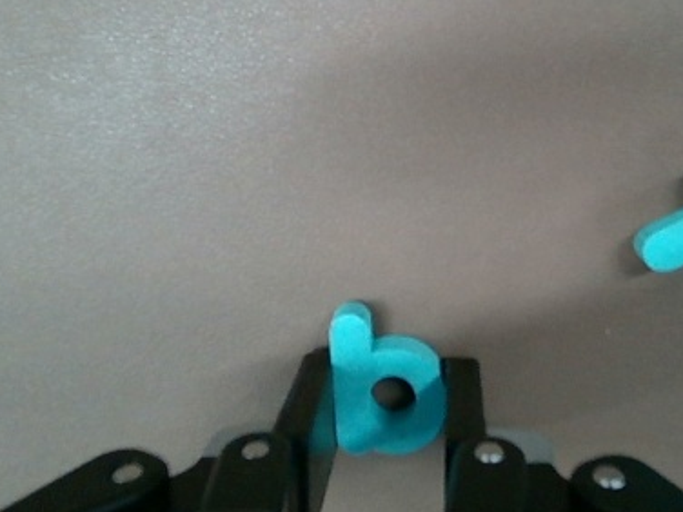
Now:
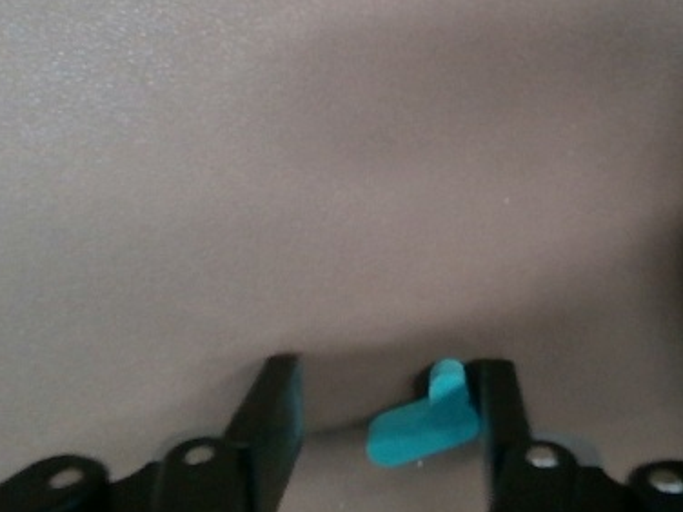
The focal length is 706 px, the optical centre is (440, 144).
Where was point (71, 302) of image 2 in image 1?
[320, 134]
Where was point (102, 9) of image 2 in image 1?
out of view
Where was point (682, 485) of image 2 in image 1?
on the gripper
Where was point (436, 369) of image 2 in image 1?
out of view
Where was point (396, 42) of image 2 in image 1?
out of view
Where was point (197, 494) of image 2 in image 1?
on the gripper
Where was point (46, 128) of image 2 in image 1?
out of view
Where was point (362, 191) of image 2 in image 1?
out of view
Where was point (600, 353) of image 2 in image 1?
out of view
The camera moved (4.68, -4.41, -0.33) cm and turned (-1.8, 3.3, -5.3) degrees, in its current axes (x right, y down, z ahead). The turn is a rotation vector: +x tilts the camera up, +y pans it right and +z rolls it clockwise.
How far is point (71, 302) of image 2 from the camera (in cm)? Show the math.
Same point in image 1: (320, 134)
Lens distortion: small
With the camera's turn undone = (320, 134) rotated by (1.8, -3.3, 5.3) degrees = (280, 98)
Disparity in x = 280 − 71 = 209 px
Pixels from centre = 280 − 440 = -160 px
Depth = (focal length × move right − pixels from centre × move ahead) / disparity = (706 × 4.68 − (-160) × (-0.33)) / 209 = (3304.08 − 52.8) / 209 = 3251.28 / 209 = 15.6 cm
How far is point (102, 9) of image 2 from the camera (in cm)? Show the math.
Same point in image 1: out of view, so can't triangulate
Depth ≈ 14.4 cm
